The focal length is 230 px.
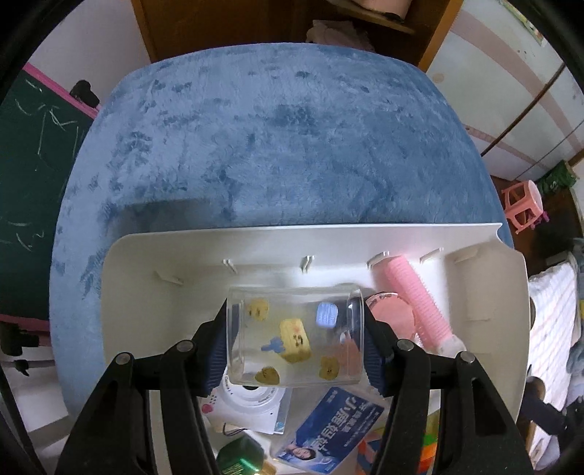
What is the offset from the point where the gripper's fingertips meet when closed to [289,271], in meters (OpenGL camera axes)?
(-0.003, 0.013, -0.052)

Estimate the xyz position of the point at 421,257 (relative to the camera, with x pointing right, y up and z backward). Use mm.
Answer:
(122, -12, -188)

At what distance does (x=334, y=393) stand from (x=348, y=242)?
0.104 meters

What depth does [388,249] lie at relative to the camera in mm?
154

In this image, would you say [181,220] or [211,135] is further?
[211,135]

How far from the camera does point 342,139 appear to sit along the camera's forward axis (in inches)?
9.02

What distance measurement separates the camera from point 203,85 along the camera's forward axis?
9.72 inches

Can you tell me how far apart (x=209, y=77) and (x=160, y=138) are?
0.440 feet

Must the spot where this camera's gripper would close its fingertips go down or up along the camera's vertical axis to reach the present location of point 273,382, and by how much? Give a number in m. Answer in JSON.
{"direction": "down", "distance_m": 0.024}

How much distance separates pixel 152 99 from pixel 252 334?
35.4cm

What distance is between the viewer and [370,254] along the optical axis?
0.165m

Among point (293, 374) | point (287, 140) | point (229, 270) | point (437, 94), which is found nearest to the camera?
point (293, 374)

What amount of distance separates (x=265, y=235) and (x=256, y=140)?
156 millimetres

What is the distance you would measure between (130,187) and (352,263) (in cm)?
24.2

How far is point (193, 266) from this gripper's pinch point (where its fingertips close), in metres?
0.079

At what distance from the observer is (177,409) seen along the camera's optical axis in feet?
0.143

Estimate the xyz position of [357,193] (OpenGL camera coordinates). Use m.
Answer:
(0.064, 0.051, -0.210)

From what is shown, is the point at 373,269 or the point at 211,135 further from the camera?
the point at 211,135

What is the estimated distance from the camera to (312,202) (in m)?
0.204

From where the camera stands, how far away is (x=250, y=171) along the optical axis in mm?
209

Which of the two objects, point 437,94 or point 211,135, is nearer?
point 211,135

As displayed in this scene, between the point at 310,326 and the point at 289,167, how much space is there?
0.166 m

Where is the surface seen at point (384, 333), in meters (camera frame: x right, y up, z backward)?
(0.037, -0.036, -0.081)

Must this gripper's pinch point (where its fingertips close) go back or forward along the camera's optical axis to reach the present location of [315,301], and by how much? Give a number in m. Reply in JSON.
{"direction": "back", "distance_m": 0.037}

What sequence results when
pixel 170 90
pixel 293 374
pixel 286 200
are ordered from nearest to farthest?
pixel 293 374, pixel 286 200, pixel 170 90

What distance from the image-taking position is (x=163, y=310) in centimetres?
15.3

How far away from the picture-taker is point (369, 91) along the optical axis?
26.4cm
